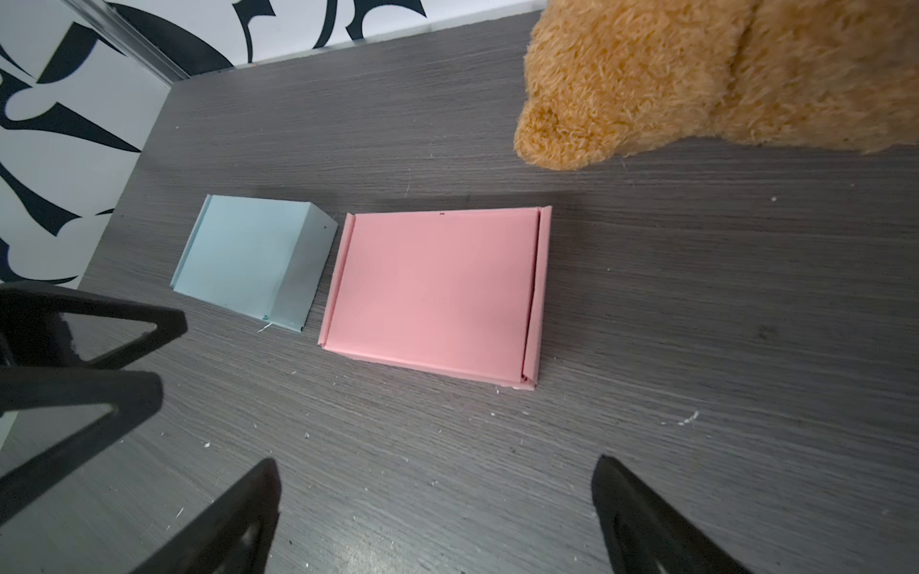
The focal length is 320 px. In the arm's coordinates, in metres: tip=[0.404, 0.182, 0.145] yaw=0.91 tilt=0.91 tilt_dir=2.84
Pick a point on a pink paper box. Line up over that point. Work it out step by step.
Pink paper box: pixel (438, 278)
Going straight down, the gripper lands at: (518, 444)
Offset right in the picture ≈ -0.036 m
Offset up in the picture ≈ 0.096 m
Picture right, in the arm's axes = (cos(yaw), sin(yaw)) = (cos(0.91), sin(0.91)) = (0.614, 0.790)
Picture up, in the arm's axes = (-sin(yaw), cos(yaw)) = (-0.790, 0.614)
Move = offset right · picture right + offset up · picture up = -0.036 · (0.614, 0.790) + 0.096 · (-0.790, 0.614) = (-0.098, 0.031) m
Goal = tip + move = (0.404, 0.182) + (-0.098, 0.031) = (0.306, 0.213) m
Distance to move = √((-0.098)² + 0.031²) = 0.103 m
Lined up to begin with (within 0.02 m)? 0.103 ≥ 0.02, so no
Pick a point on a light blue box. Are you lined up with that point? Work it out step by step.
Light blue box: pixel (260, 244)
Going straight down, the gripper lands at: (518, 444)
Offset right in the picture ≈ -0.209 m
Offset up in the picture ≈ 0.155 m
Picture right, in the arm's axes = (cos(yaw), sin(yaw)) = (cos(0.91), sin(0.91)) = (0.614, 0.790)
Picture up, in the arm's axes = (-sin(yaw), cos(yaw)) = (-0.790, 0.614)
Move = offset right · picture right + offset up · picture up = -0.209 · (0.614, 0.790) + 0.155 · (-0.790, 0.614) = (-0.251, -0.070) m
Goal = tip + move = (0.404, 0.182) + (-0.251, -0.070) = (0.153, 0.112) m
Distance to move = √((-0.251)² + (-0.070)²) = 0.261 m
Lined up (within 0.02 m)? 0.261 ≥ 0.02, so no
